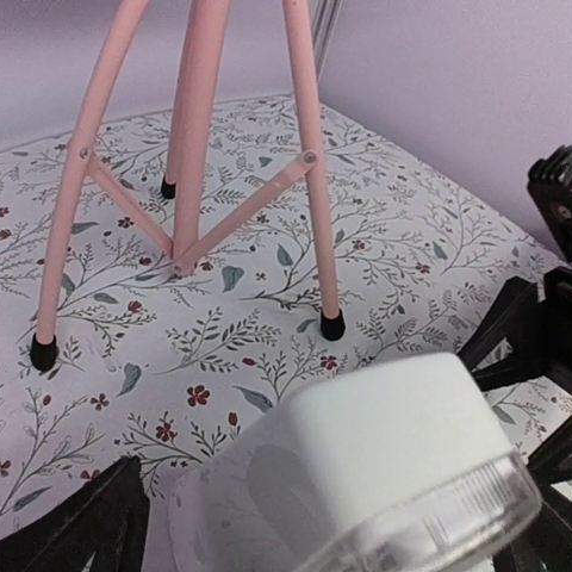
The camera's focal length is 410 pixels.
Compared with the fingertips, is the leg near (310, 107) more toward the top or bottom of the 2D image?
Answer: Top.
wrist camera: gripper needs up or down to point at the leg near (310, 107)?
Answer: Up.
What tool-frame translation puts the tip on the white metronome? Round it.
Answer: Right: 1 cm, up: 4 cm, back: 2 cm.
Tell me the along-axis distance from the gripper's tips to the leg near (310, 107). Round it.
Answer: Around 17 cm.
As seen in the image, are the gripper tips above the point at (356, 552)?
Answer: Yes.
